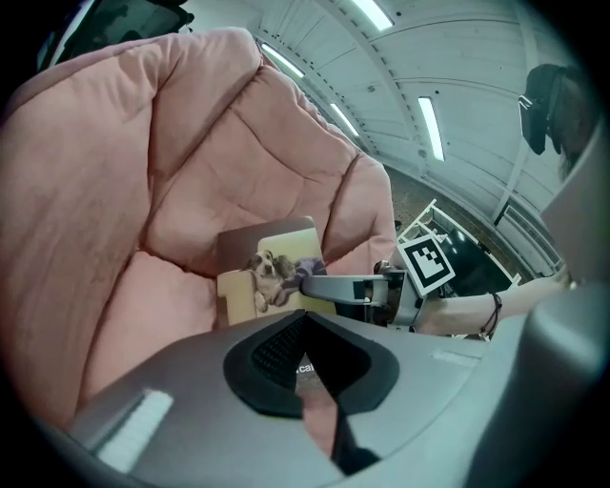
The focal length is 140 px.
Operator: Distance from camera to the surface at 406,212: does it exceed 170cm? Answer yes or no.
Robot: yes
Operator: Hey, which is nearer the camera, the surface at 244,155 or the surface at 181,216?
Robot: the surface at 181,216
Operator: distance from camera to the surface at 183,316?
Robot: about 15.2cm
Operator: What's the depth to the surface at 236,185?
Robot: about 24.7cm
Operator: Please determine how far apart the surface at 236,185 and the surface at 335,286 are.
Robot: about 24.4cm
